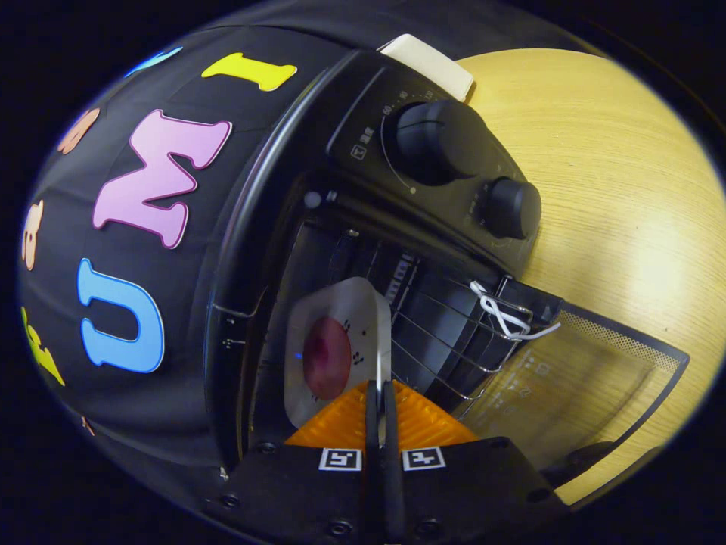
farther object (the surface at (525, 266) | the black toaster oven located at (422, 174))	surface at (525, 266)
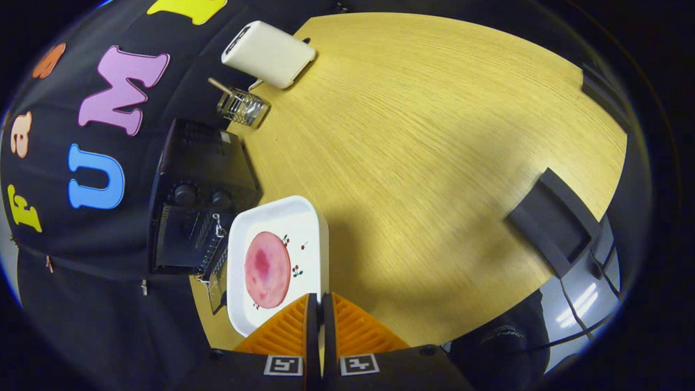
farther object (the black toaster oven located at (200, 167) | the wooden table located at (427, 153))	black toaster oven
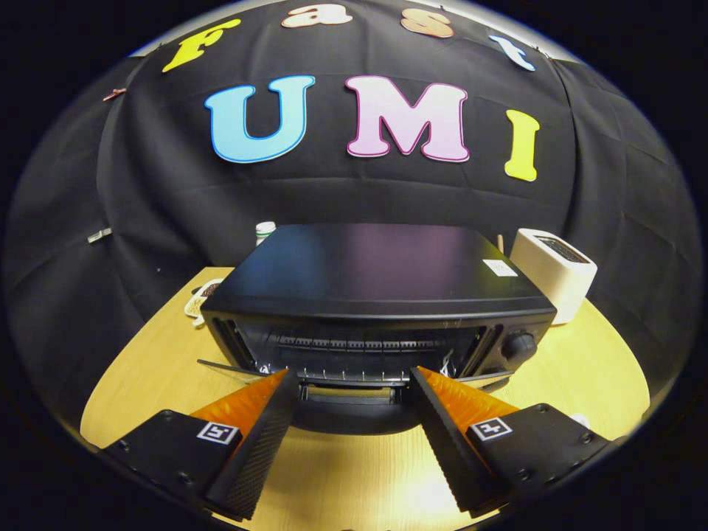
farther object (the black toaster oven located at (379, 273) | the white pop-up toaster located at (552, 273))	white pop-up toaster
